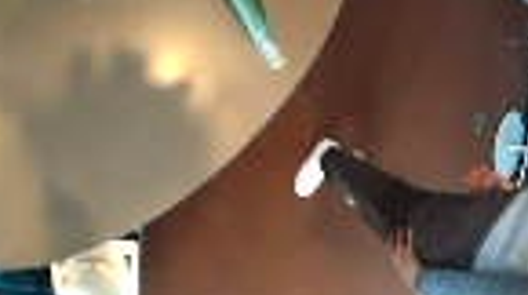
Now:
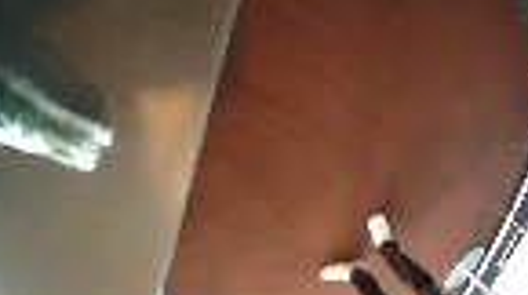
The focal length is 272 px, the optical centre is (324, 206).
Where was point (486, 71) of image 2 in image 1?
[444, 170]
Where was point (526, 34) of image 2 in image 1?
[481, 142]
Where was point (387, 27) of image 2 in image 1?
[366, 125]
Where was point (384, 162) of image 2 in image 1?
[354, 234]
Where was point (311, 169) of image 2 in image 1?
[293, 227]
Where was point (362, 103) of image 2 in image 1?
hidden
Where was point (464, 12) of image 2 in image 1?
[427, 121]
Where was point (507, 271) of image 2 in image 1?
out of view
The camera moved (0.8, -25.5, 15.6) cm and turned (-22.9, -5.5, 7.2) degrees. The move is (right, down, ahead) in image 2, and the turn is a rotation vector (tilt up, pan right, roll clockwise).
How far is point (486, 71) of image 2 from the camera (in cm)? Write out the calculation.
Same point in image 1: (444, 170)
Lens distortion: too large to triangulate
Estimated depth ≈ 126.4 cm
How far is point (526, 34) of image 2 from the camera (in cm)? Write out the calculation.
Same point in image 1: (481, 142)
Lens distortion: too large to triangulate
Estimated depth ≈ 125.4 cm
